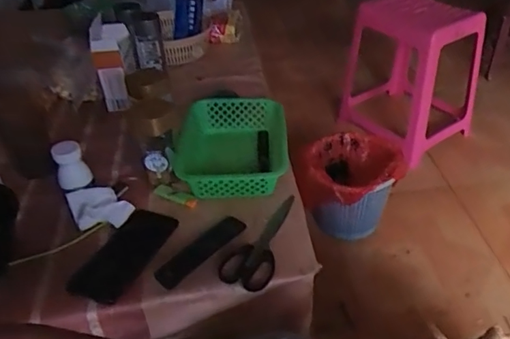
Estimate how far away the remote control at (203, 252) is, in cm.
69.4
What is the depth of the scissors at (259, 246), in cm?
73.3
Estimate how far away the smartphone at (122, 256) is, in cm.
69.3
